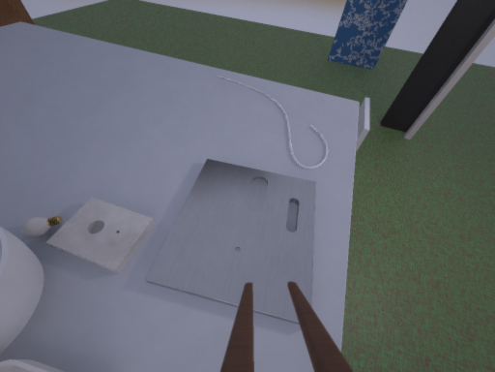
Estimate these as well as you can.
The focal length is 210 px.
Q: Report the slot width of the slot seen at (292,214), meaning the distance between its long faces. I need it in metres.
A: roughly 0.016 meters
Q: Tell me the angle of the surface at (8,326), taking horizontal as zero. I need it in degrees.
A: roughly 81 deg
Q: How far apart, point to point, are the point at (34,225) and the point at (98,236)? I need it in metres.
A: roughly 0.080 meters
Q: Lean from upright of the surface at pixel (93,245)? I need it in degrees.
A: roughly 90 deg
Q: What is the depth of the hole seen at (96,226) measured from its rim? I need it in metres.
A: roughly 0.009 meters
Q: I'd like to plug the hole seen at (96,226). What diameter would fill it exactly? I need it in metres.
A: roughly 0.020 meters
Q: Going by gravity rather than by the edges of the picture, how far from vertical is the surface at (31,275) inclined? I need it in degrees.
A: roughly 8 deg
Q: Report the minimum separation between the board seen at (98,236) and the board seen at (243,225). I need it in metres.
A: roughly 0.032 meters
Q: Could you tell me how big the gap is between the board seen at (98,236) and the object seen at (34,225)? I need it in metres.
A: roughly 0.008 meters
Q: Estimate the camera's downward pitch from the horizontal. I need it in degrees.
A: roughly 51 deg
